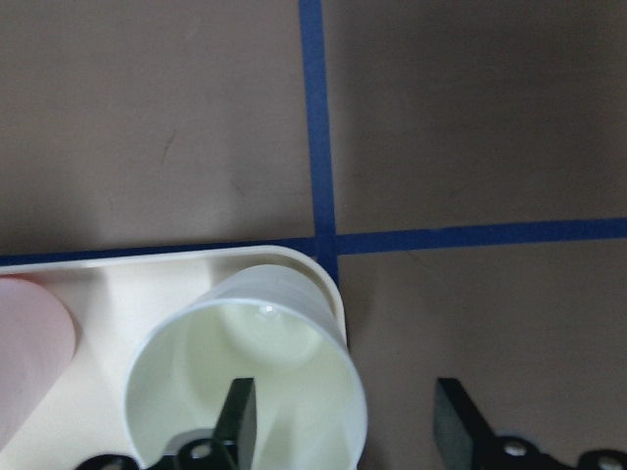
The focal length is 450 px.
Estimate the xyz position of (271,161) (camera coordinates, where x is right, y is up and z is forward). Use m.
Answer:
(-0.020, 0.035, 0.207)

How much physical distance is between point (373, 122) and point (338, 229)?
0.05 meters

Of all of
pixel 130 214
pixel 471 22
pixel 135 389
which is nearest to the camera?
pixel 135 389

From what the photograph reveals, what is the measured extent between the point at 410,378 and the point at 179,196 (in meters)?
0.14

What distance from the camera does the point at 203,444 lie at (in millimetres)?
109

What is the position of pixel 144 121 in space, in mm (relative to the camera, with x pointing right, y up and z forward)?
(-77, 52, 204)

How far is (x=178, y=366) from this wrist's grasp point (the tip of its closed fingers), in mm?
72

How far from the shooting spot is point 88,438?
23.8cm

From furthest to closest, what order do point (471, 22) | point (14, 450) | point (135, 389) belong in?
point (14, 450) > point (471, 22) > point (135, 389)

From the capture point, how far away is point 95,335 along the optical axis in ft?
0.74

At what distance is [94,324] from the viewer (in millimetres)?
223

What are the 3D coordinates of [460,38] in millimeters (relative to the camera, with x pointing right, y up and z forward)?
(62, 85, 194)

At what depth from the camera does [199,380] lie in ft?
0.63

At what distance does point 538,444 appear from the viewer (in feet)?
0.77

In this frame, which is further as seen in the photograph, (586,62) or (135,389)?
(586,62)

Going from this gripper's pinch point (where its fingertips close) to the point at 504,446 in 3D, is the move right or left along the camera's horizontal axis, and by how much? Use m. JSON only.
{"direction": "right", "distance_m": 0.033}

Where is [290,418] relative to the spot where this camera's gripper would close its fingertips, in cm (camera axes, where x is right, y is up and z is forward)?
(-2.3, -1.9, 3.2)

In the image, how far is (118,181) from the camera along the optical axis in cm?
21.1

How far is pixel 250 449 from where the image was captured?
0.431 feet

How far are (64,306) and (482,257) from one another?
199mm

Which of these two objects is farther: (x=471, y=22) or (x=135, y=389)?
(x=471, y=22)

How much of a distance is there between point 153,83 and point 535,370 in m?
0.23

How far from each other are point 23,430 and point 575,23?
330mm

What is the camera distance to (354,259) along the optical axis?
216mm

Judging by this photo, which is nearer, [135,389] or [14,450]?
[135,389]

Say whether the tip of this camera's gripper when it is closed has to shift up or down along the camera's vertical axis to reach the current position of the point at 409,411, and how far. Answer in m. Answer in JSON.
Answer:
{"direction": "down", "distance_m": 0.032}

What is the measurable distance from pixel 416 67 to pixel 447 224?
7.2 cm
